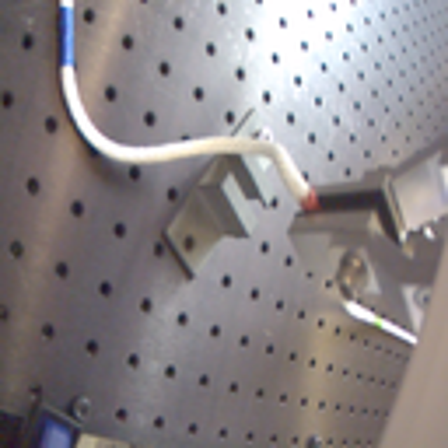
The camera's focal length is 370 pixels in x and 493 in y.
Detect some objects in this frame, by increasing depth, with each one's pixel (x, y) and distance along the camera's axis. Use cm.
1. white cable: [211, 145]; 17.2 cm
2. gray metal bracket: [218, 208]; 20.8 cm
3. white cable: [355, 309]; 30.7 cm

